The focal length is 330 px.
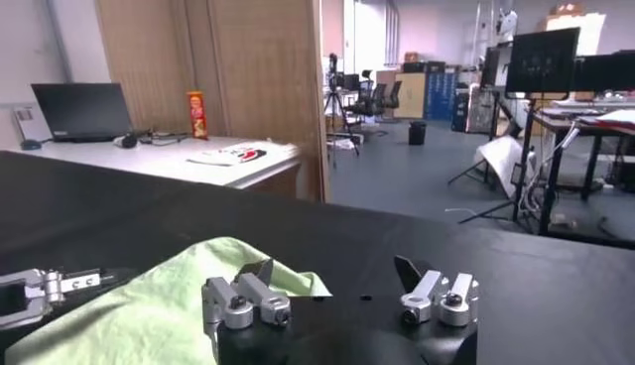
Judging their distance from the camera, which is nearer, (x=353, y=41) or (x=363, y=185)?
(x=363, y=185)

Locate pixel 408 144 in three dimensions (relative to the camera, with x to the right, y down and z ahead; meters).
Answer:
(1.389, -0.677, 5.080)

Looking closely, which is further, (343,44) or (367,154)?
(343,44)

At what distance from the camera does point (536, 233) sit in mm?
2104

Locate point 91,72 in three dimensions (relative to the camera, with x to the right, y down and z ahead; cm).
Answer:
(-213.6, -108.0, 303.7)

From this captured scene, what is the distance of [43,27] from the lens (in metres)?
2.682

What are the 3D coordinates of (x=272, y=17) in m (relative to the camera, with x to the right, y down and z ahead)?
(-0.208, -0.758, 1.444)

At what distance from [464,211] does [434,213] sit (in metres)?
0.257

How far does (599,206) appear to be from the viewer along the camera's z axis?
2564 mm

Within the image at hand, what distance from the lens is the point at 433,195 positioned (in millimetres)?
2980

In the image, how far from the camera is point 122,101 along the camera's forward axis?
1.457 meters

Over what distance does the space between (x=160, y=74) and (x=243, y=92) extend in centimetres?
68.4

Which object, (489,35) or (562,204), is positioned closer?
(562,204)

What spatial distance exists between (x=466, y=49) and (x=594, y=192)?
4.654 m

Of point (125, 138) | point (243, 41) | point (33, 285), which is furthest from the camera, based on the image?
point (243, 41)

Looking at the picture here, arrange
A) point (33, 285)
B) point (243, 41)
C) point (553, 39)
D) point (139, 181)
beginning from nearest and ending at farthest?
point (33, 285) → point (139, 181) → point (243, 41) → point (553, 39)

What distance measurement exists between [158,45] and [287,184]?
1.264m

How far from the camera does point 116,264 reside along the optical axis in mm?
472

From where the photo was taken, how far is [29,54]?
2623mm

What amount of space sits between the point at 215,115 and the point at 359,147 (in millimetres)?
3601

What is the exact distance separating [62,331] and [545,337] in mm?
457

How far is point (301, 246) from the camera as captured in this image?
0.510m

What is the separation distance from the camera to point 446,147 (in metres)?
4.826
